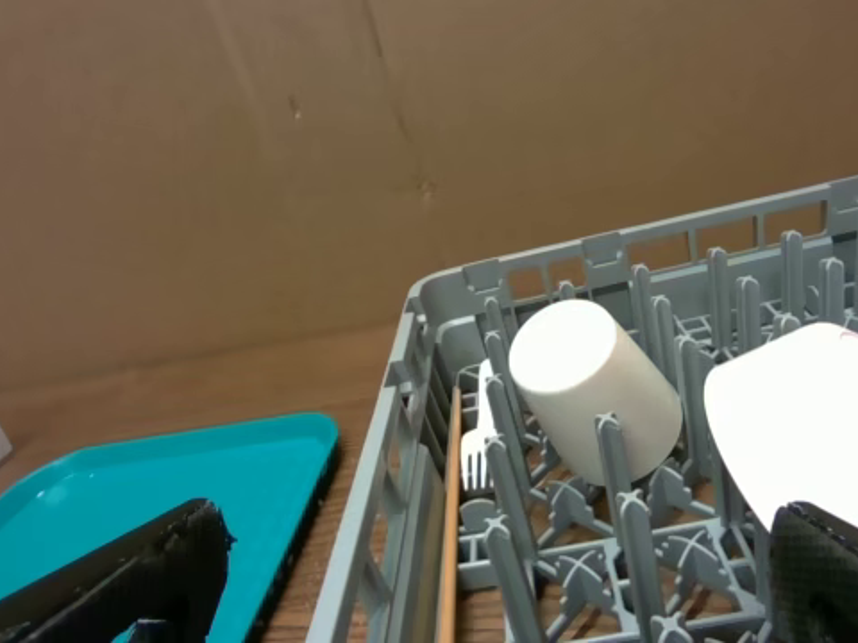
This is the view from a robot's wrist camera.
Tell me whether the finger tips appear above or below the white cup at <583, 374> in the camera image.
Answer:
below
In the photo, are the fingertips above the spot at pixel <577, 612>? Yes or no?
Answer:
yes
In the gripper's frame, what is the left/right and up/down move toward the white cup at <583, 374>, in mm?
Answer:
40 mm to the right, then 67 mm down
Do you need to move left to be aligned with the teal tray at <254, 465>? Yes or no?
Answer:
yes
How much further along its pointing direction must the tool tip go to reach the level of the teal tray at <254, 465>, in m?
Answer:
about 0.297 m
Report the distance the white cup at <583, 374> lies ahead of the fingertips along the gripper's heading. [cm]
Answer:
about 16.8 cm
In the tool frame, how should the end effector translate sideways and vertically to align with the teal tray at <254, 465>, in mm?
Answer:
195 mm to the left, then 226 mm down
